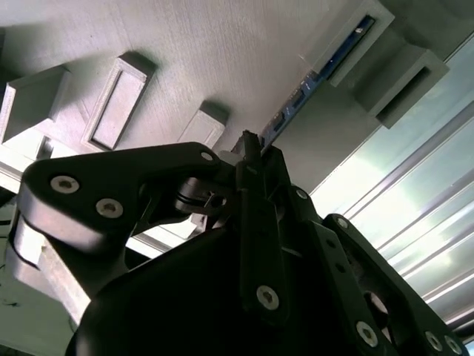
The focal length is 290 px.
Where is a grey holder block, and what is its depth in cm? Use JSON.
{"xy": [130, 74], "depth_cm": 14.6}
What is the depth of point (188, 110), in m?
0.166
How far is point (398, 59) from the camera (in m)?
0.139
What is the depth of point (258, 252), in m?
0.078
